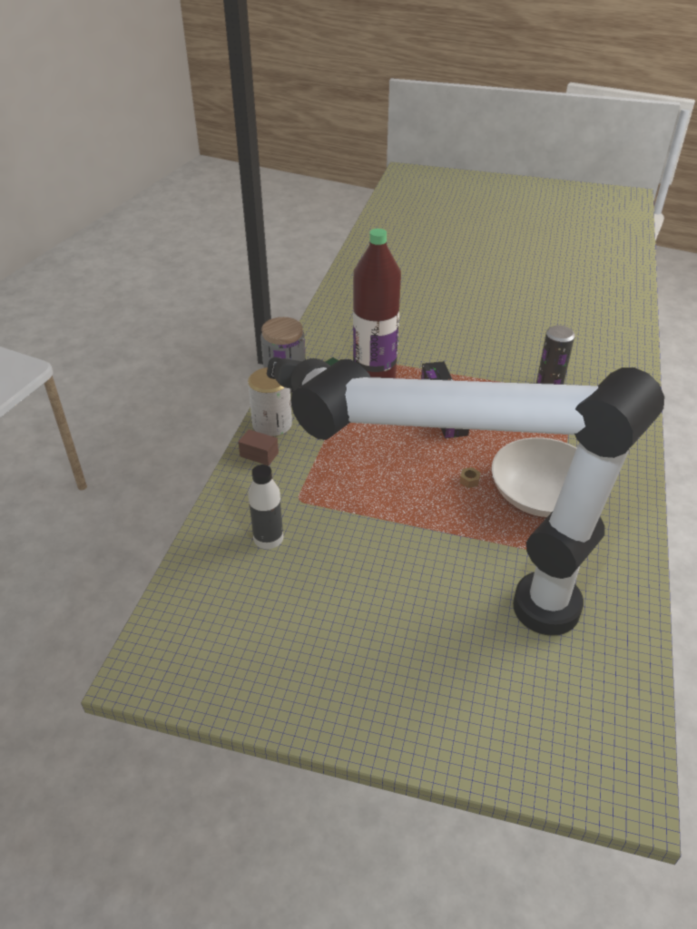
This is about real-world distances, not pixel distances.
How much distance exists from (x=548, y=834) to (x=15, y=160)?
10.468 ft

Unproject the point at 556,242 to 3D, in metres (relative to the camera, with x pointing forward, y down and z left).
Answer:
(2.028, -0.569, -0.534)

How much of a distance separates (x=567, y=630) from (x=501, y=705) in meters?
0.159

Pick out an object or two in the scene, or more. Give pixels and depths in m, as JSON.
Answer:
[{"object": "can", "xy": [555, 355], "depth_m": 1.487}, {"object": "bowl", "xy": [533, 473], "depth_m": 1.386}]

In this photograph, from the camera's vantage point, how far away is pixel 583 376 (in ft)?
5.260

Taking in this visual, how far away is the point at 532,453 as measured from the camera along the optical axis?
54.86 inches

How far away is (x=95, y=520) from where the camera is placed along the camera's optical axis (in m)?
2.376

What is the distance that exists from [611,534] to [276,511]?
0.545m

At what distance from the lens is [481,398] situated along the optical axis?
92.3 centimetres

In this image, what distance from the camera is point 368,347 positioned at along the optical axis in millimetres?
1511

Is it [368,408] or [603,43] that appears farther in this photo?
[603,43]

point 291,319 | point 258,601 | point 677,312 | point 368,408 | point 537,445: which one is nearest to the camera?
point 368,408

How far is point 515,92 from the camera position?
7.199 ft

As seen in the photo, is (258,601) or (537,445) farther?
(537,445)

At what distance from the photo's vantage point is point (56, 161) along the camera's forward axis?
3.512 meters

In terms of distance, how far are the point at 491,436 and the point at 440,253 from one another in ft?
2.321

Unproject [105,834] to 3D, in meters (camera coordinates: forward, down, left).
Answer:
(1.697, 0.794, 0.521)

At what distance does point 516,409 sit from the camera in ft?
2.989
